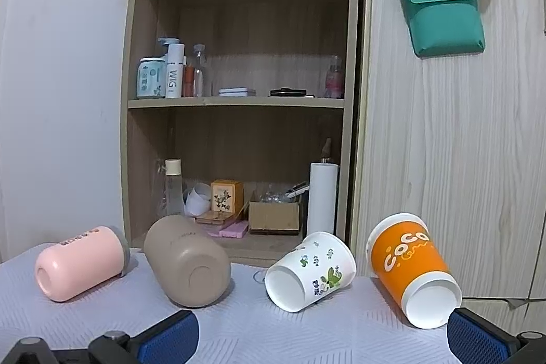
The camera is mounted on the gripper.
Operator: I'm curious, is the orange cup wider than 40 mm?
Robot: Yes
Operator: Judging by the photo, is the orange cup more to the left or more to the right than the pink bottle?
Robot: Right
